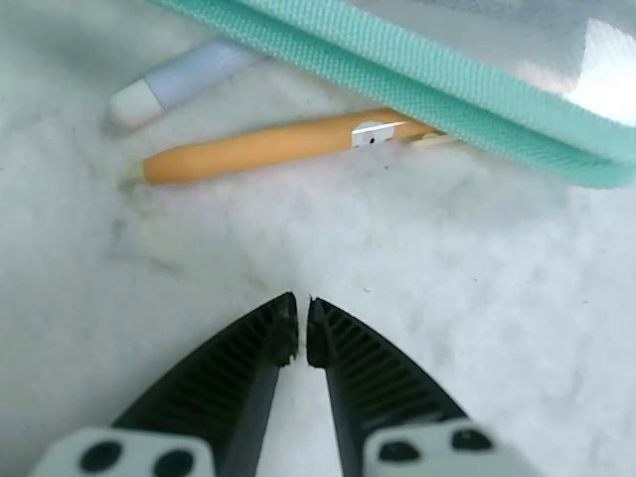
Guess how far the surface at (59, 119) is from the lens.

142 mm

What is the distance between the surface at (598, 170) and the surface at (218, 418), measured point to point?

126 mm

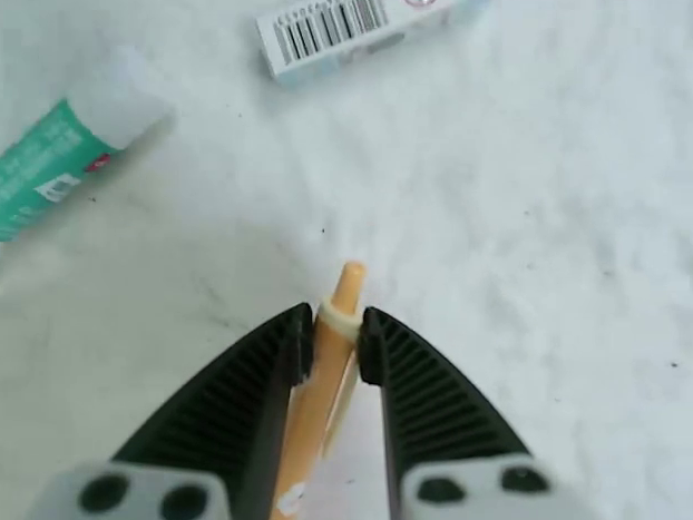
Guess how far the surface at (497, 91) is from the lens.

152 mm

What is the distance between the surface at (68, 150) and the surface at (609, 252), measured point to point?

169 mm

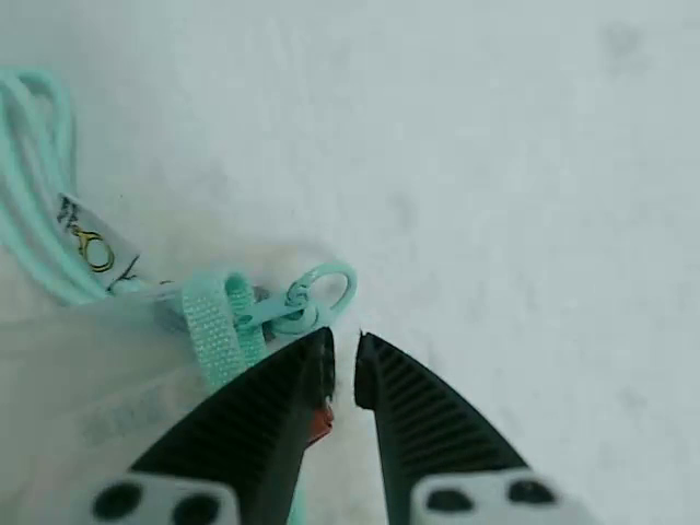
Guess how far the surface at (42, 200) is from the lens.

173 mm

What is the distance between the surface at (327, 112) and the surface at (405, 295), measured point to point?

67 mm

